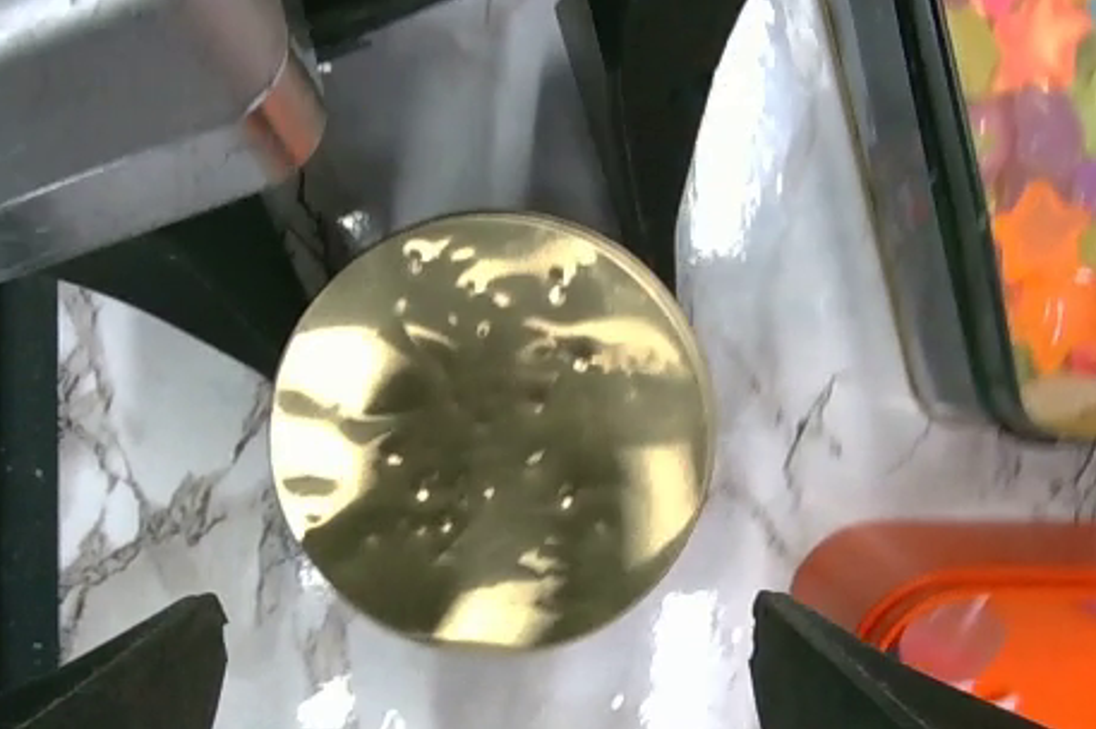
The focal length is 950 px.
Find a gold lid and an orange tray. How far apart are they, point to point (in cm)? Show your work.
Gold lid: pixel (492, 418), depth: about 17.0 cm
Orange tray: pixel (1073, 595), depth: about 18.0 cm
Difference in the image plane: about 11.6 cm
Depth difference = 18.0 - 17.0 = 1.0 cm
Straight-line distance = sqrt(difference in the image plane^2 + depth difference^2) = sqrt(11.6^2 + 1.0^2) = 11.6 cm
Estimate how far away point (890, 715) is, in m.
0.094
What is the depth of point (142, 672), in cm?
11.8
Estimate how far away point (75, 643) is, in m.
0.254
